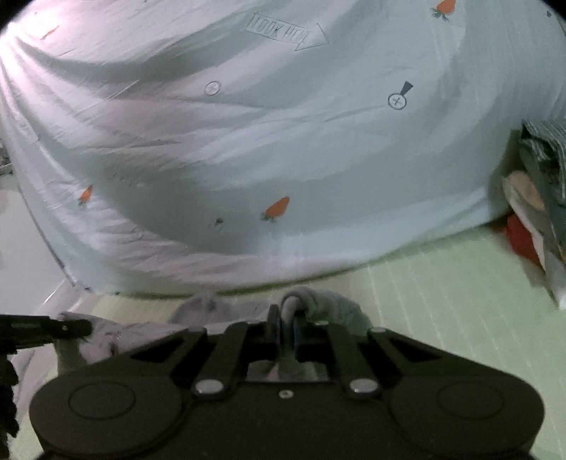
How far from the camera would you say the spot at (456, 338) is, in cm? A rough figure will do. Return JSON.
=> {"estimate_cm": 29}
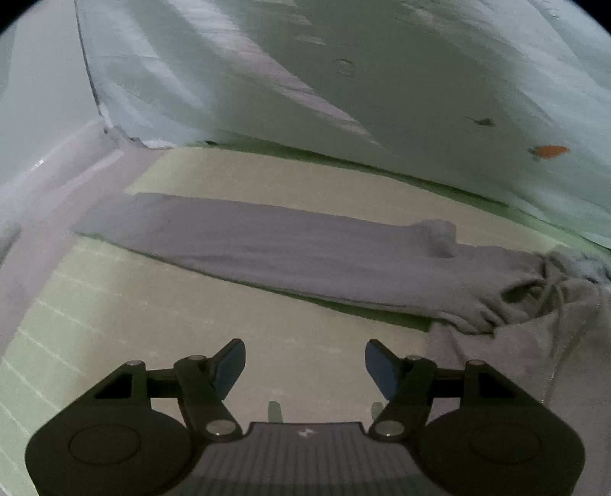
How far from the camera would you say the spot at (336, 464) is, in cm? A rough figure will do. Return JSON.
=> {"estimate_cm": 5}
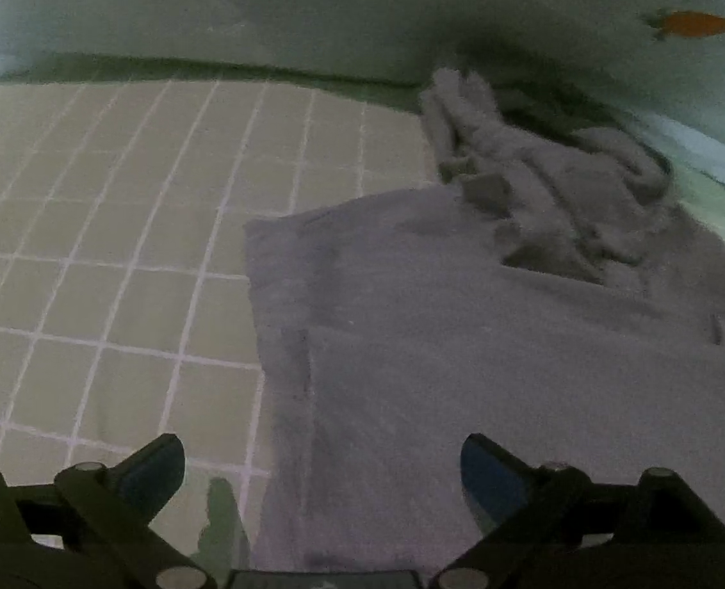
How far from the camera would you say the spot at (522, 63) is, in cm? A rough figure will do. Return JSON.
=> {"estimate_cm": 33}
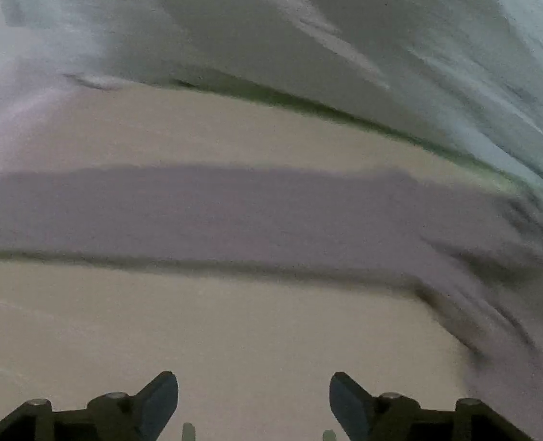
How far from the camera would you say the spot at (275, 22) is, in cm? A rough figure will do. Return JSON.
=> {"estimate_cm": 40}
